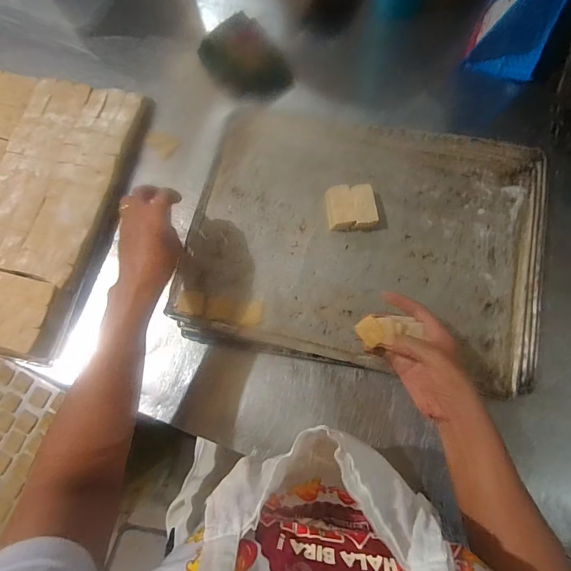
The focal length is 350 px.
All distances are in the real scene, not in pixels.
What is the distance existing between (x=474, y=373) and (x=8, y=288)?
0.63 m

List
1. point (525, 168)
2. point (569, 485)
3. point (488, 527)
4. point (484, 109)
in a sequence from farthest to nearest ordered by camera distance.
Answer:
point (484, 109) → point (525, 168) → point (569, 485) → point (488, 527)

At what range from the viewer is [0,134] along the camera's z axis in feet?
1.81

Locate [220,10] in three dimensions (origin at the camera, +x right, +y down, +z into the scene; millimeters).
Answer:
(-114, -481, 617)

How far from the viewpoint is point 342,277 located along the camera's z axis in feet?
1.56

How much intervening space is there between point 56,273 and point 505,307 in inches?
23.81

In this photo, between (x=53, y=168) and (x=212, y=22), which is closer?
(x=53, y=168)

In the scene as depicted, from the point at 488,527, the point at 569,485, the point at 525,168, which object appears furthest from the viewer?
the point at 525,168

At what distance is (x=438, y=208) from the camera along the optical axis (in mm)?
492

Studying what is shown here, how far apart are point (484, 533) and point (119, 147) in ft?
2.18

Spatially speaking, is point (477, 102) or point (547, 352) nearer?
point (547, 352)

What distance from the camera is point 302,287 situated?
47.4cm

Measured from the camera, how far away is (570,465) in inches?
16.90

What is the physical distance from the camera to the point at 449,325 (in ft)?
1.49

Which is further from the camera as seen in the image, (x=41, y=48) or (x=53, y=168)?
(x=41, y=48)

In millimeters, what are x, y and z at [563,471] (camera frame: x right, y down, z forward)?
(336, 225, 427)

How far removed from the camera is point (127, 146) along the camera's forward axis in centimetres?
54.7

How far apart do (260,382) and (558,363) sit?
0.39 meters

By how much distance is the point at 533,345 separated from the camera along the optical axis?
1.460ft

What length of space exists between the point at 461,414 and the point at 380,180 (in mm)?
320

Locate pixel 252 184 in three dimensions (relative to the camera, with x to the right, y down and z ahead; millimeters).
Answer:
(-48, -148, 515)

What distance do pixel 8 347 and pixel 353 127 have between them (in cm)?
56.7

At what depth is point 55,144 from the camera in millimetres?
542
